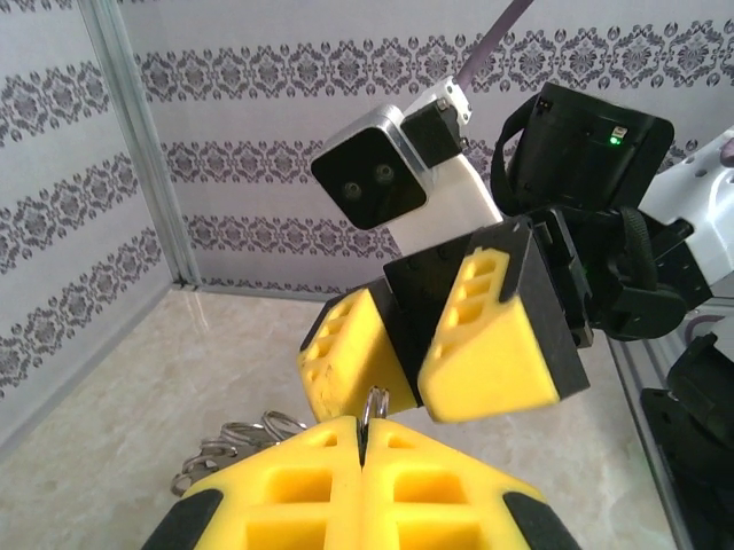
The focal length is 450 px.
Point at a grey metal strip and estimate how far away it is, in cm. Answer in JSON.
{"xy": [103, 20], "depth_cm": 63.4}
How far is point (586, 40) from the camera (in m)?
0.539
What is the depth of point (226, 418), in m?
0.546
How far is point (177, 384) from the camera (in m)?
0.603
